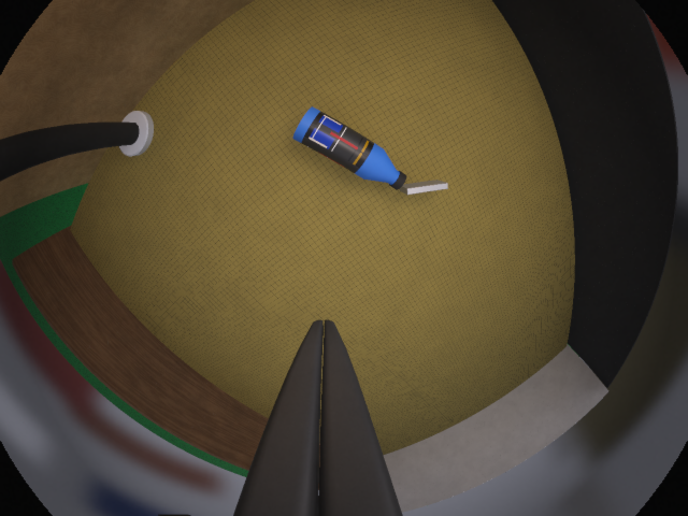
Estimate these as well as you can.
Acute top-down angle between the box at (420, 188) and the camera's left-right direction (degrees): 10
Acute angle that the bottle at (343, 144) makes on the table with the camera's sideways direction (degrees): 31
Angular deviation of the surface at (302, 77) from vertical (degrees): 90
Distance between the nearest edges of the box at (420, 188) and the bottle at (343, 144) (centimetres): 1
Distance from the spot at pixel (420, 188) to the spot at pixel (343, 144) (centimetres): 14
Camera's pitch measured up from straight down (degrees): 25
